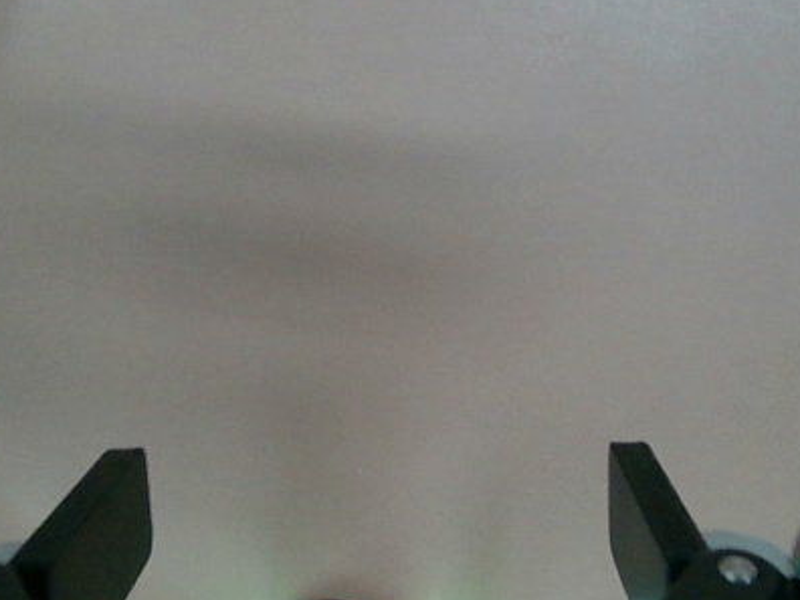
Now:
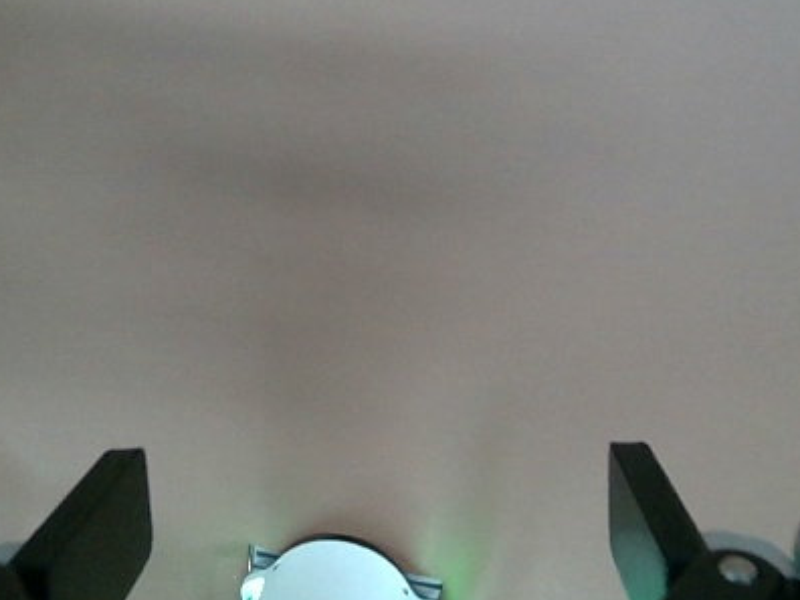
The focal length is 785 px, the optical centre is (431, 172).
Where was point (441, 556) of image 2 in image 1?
out of view
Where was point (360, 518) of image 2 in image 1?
[363, 584]
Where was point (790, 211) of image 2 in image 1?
[779, 276]
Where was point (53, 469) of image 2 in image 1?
hidden
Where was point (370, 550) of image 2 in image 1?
out of view
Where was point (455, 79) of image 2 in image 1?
[463, 150]
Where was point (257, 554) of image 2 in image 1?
out of view
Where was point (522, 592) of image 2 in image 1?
out of view
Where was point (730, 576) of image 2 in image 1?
on the gripper
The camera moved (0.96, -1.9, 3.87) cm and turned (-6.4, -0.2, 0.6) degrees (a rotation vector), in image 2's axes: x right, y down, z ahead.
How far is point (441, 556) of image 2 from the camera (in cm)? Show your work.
Same point in image 1: out of view, so can't triangulate
Estimated depth: about 72.6 cm
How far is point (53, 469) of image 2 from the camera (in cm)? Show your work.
Same point in image 1: hidden, so can't triangulate
Estimated depth: about 74.8 cm
